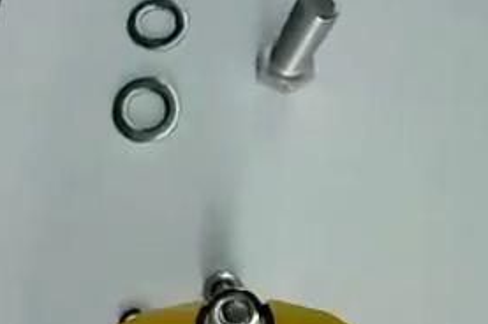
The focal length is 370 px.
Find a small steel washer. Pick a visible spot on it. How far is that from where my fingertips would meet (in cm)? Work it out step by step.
Where the fingertips would meet: pixel (248, 291), depth ≈ 12.8 cm
Small steel washer: pixel (147, 6), depth ≈ 21.3 cm
Forward = object depth - fingertip depth = 21.3 - 12.8 = 8.5 cm
Right of the fingertips ≈ -5.4 cm
Down from the fingertips ≈ -13.7 cm
Total distance = √(forward² + right² + down²) = √(8.5² + (-5.4)² + (-13.7)²) = 17.0 cm
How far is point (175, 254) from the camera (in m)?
0.181
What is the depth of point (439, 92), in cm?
21.9
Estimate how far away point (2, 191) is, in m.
0.180
